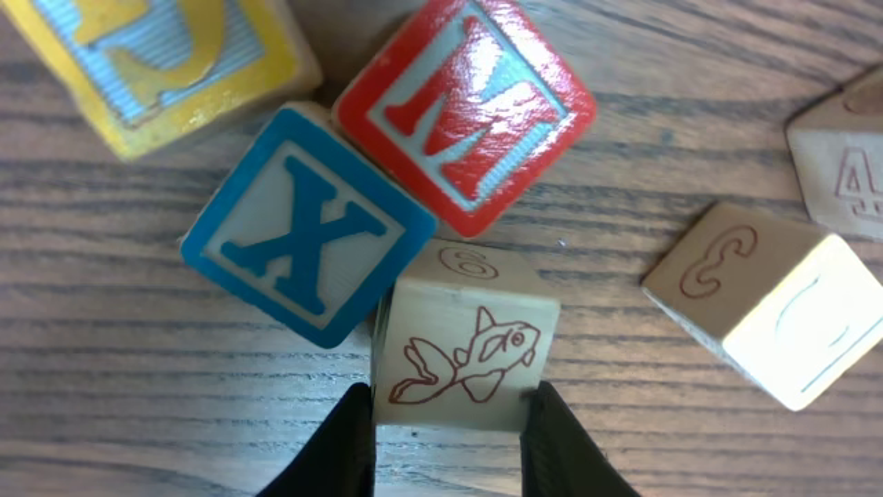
Suppose an object were set at the exact midpoint of the fish block near 467,316 and the wooden block near 765,285. Would it show up right of the fish block near 467,316 in the image?
yes
If you traced a finger across the picture starting from its left side, would it hit the wooden block near 765,285 after the fish block near 467,316?
yes
